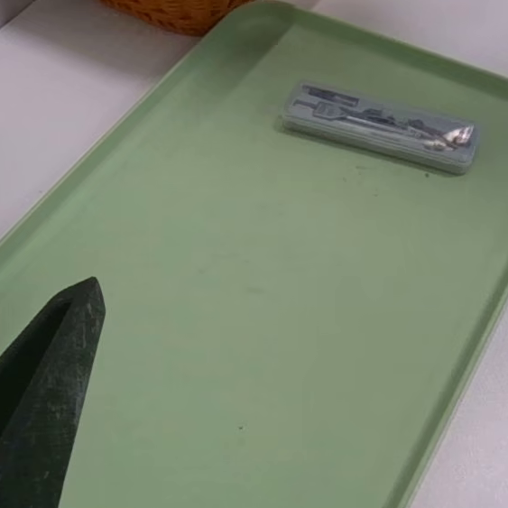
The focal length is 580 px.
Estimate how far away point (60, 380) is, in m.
0.097
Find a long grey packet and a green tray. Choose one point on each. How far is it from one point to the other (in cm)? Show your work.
Long grey packet: pixel (424, 137), depth ≈ 36.4 cm
Green tray: pixel (303, 263), depth ≈ 33.7 cm
Offset in the image plane ≈ 11.2 cm
Depth offset = 36.4 − 33.7 = 2.7 cm
Total distance = √(offset in the image plane² + depth offset²) = √(11.2² + 2.7²) = 11.5 cm
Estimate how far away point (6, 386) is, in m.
0.089
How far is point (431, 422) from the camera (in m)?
0.288
